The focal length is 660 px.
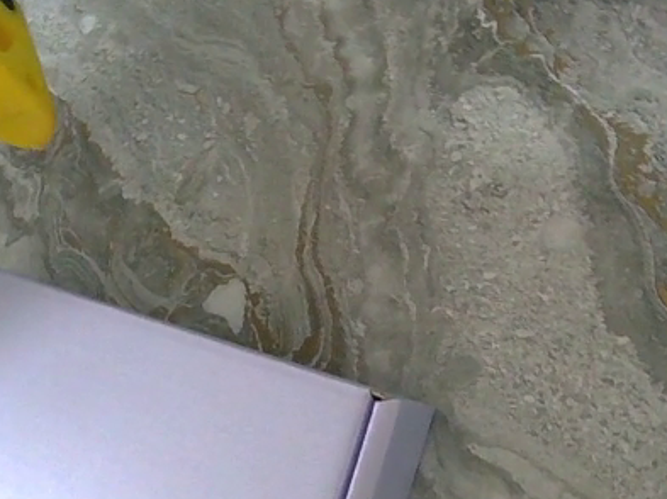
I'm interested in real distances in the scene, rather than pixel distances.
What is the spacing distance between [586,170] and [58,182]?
0.784 ft

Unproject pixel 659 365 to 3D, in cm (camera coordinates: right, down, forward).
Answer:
(9.5, 3.3, 18.2)

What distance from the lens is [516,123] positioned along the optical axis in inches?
8.94

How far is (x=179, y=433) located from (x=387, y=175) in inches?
4.51

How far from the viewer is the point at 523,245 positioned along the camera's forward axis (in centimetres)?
21.3

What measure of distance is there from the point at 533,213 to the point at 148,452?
144 millimetres

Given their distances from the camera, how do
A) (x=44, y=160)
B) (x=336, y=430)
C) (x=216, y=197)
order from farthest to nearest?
(x=44, y=160), (x=216, y=197), (x=336, y=430)

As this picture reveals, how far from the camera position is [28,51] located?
207 mm

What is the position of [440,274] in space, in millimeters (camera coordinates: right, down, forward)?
(36, 8, 223)

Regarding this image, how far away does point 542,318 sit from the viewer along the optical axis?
0.202 meters

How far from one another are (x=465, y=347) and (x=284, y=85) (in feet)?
0.443

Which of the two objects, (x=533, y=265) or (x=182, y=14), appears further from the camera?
(x=182, y=14)

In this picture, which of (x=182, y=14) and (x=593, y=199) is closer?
(x=593, y=199)

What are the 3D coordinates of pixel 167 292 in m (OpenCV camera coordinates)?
(-0.067, 0.018, 0.275)

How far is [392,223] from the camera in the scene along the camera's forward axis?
23.7 cm

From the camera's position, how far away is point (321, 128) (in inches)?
10.42

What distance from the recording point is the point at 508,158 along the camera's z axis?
0.224 meters

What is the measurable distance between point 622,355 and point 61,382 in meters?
0.183

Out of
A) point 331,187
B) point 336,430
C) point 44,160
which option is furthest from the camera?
point 44,160

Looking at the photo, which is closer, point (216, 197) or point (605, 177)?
point (605, 177)

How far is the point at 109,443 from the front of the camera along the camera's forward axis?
0.213 m

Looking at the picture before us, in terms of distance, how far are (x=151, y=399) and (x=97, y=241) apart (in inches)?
4.48

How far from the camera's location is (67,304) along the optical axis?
240mm
